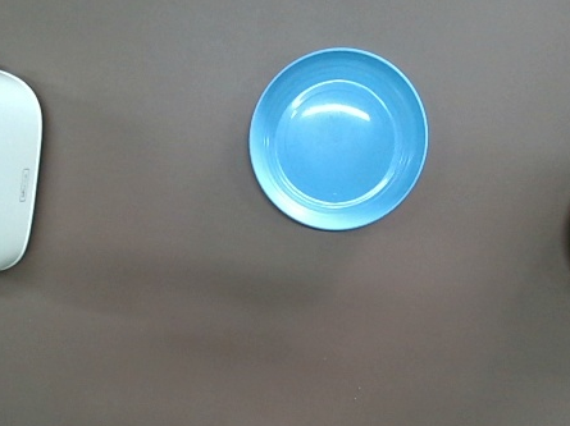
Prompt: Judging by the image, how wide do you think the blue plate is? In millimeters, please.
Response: About 197 mm

